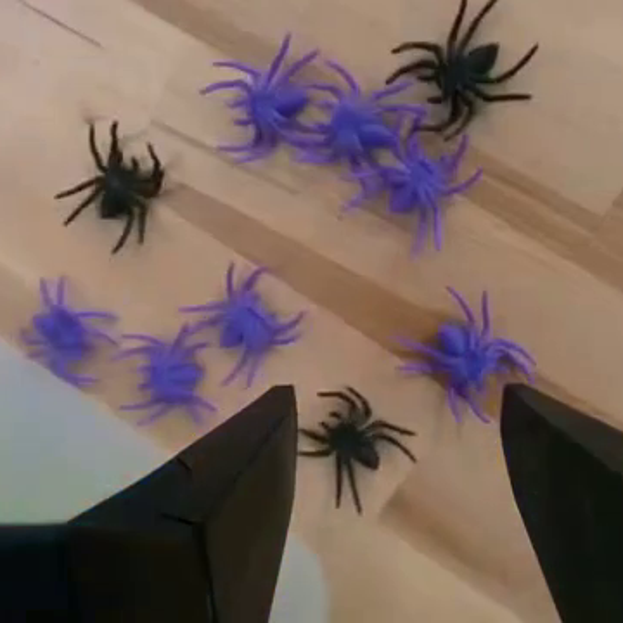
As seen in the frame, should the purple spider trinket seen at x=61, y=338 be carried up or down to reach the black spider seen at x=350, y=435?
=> down
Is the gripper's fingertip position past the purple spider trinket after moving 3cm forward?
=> no
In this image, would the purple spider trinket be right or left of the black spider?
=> left
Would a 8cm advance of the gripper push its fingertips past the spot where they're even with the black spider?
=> yes
